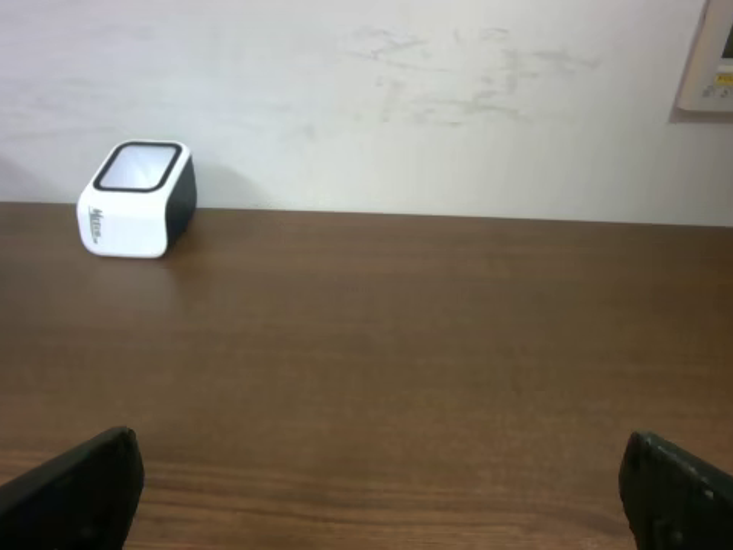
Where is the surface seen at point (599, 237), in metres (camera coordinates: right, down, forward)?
(0.279, -0.045, 0.585)

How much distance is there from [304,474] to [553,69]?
0.490m

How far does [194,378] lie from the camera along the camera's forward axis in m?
0.358

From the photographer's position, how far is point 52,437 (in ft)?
1.016

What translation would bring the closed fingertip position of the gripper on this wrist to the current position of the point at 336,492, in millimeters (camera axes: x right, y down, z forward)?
(-19, 88, 183)

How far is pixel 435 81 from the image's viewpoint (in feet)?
1.808

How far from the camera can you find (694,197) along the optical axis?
0.607 meters

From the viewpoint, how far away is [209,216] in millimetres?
613

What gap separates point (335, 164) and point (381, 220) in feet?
0.290

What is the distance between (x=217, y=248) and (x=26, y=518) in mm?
489

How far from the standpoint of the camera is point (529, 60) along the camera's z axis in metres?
0.536

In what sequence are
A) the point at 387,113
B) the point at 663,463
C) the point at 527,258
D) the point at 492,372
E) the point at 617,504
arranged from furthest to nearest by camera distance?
the point at 387,113 > the point at 527,258 > the point at 492,372 > the point at 617,504 > the point at 663,463

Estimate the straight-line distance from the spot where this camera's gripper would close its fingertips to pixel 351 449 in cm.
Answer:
22.3

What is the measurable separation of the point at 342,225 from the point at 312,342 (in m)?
0.228

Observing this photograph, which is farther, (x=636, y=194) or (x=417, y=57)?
(x=636, y=194)

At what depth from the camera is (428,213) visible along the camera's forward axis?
0.633 metres

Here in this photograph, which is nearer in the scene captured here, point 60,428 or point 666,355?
point 60,428

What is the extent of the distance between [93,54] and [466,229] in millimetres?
466

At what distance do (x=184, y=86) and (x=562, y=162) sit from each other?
45.3 cm

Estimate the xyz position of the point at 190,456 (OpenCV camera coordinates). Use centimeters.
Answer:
(-10.6, 10.9, 29.9)

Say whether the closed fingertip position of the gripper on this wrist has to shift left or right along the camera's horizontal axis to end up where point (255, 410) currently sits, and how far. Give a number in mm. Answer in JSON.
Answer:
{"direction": "left", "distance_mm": 76}

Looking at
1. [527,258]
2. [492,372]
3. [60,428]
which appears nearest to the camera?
[60,428]

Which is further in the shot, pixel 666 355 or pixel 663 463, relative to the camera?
pixel 666 355

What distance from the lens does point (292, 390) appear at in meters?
0.349

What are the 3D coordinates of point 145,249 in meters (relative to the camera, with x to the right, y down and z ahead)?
(-0.224, -0.026, 0.507)

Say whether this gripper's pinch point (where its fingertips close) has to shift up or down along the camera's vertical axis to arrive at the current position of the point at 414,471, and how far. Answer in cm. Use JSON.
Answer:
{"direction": "down", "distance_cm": 8.2}

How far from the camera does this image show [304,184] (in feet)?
2.029
